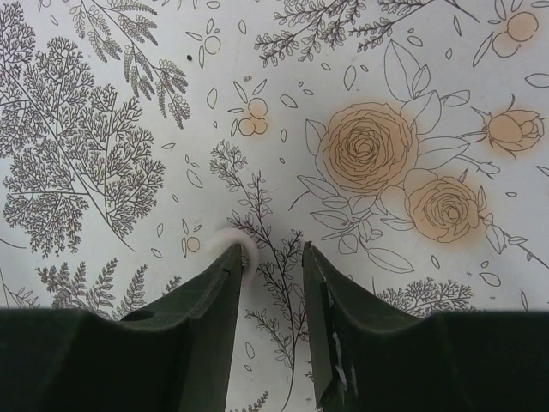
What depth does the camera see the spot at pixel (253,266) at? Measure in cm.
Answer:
16.0 centimeters
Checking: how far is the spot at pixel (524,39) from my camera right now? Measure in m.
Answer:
0.126 meters
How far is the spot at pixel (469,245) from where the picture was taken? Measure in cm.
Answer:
13.7 centimeters
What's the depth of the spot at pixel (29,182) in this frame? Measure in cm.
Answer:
18.6 centimeters
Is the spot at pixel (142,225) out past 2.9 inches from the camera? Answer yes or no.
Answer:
yes
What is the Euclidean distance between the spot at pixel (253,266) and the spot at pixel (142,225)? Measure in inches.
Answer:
2.4 inches
